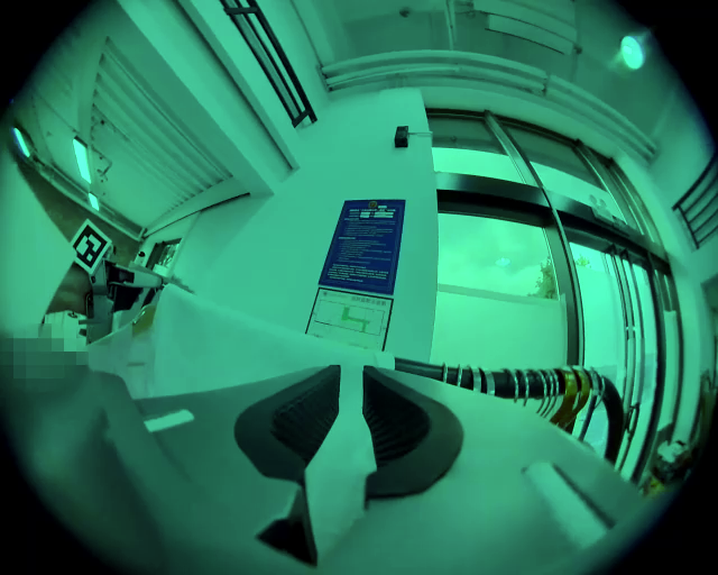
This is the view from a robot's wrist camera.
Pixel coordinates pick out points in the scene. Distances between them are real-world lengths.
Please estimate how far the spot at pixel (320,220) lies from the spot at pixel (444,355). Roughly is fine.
91cm

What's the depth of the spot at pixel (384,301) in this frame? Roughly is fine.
58cm

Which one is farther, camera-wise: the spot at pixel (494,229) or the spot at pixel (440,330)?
The spot at pixel (494,229)

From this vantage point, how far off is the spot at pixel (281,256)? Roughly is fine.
79cm

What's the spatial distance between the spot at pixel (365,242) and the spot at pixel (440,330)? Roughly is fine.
58cm

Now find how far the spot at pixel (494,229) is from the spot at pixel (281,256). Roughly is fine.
131cm

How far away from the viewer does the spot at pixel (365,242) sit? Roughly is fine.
68cm

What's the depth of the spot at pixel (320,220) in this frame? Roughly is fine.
80cm

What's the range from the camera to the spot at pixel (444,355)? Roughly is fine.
75cm

